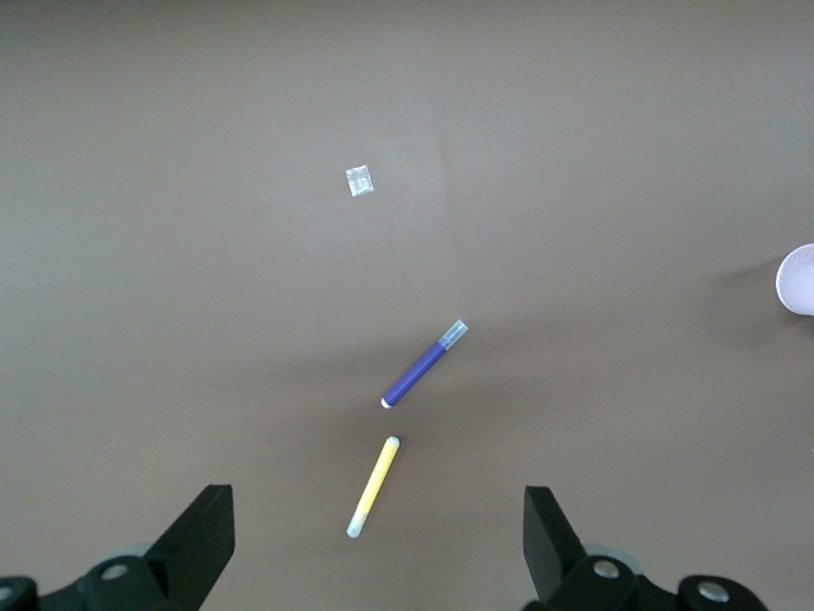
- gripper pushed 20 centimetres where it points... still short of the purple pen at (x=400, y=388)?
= Yes
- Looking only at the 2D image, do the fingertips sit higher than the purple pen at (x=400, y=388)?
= No
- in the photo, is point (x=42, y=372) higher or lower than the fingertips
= Higher
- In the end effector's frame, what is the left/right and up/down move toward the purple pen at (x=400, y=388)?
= Left: 0.3 centimetres, down: 6.1 centimetres
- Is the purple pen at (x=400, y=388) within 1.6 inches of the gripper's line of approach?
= No
